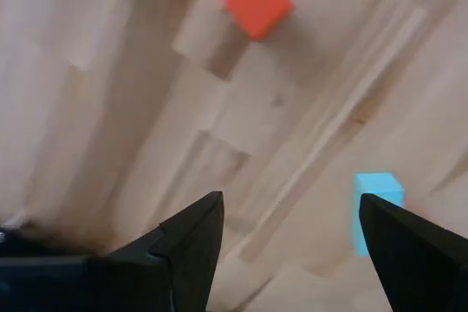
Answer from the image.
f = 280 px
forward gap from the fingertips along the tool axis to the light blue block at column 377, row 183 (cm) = 11
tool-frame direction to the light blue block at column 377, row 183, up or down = down
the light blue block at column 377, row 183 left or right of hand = right
